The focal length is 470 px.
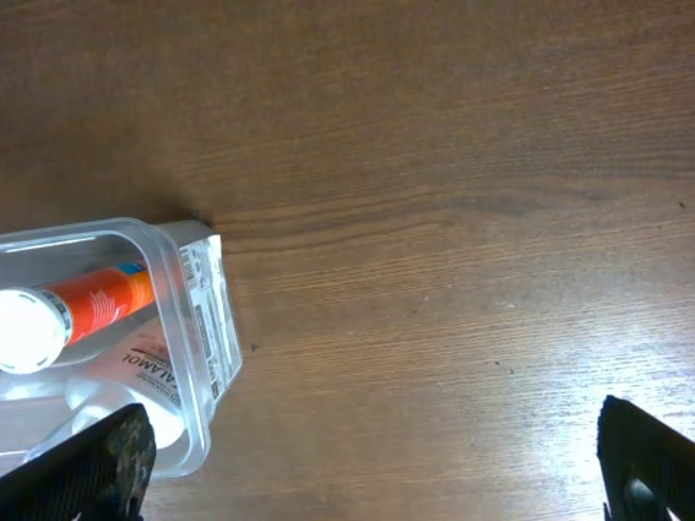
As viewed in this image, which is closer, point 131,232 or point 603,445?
point 603,445

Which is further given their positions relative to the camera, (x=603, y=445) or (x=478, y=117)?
(x=478, y=117)

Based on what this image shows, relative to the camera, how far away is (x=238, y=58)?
0.294m

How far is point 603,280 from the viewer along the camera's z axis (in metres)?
0.297

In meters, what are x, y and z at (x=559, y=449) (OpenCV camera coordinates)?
(0.148, 0.131, 0.322)

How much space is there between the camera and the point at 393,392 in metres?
0.326

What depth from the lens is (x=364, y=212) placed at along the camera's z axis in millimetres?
304

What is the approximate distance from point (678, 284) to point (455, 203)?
151 millimetres

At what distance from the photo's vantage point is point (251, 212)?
0.312 metres

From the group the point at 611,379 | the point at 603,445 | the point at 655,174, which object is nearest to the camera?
the point at 603,445

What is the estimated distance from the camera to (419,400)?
325 mm

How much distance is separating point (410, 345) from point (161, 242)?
0.574 ft

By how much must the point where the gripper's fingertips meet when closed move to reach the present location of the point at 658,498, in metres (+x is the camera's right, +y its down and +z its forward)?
(0.047, 0.003, -0.023)

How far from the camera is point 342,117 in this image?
0.966ft

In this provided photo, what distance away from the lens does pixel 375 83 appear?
0.947ft

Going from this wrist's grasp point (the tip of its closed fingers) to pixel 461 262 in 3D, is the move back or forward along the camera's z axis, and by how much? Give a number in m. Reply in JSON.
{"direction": "forward", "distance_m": 0.209}

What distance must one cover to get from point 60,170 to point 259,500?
0.276m

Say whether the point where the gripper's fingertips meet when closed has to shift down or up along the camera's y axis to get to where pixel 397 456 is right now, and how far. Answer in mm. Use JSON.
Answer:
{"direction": "down", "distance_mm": 106}

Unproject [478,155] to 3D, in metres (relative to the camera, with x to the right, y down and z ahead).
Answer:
(0.082, -0.065, 0.290)

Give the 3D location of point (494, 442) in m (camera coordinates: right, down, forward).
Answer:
(0.103, 0.127, 0.326)

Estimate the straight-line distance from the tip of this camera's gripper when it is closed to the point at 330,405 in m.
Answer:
0.248

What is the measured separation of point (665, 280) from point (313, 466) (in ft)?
0.888

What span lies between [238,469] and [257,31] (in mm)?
305

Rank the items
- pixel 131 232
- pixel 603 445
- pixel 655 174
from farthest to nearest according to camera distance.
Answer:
1. pixel 655 174
2. pixel 131 232
3. pixel 603 445

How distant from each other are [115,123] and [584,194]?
12.00 inches

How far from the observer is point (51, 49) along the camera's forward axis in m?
0.305

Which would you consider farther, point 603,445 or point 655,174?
point 655,174
